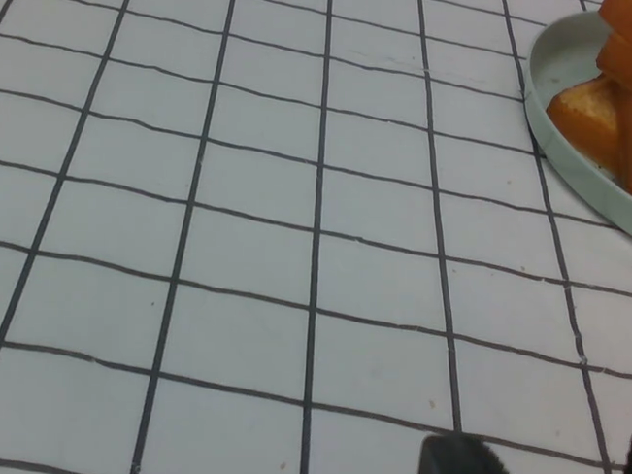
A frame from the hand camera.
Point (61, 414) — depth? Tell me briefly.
It's roughly 9.2 in from the lens.
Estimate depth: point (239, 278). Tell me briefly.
I'd say 11.4 in.
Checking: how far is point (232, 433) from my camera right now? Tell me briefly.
It's roughly 9.7 in from the lens.
